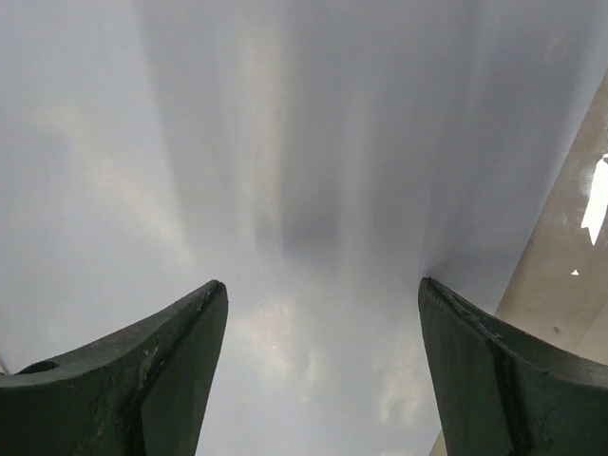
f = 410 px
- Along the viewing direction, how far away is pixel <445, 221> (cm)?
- ~13.0 cm
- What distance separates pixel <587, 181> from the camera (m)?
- ~0.110 m
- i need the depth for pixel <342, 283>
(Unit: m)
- ~0.159 m
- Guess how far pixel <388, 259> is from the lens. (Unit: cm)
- ~14.5 cm
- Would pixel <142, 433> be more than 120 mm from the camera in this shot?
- no
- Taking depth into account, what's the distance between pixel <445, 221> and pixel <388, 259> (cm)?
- ~2.6 cm
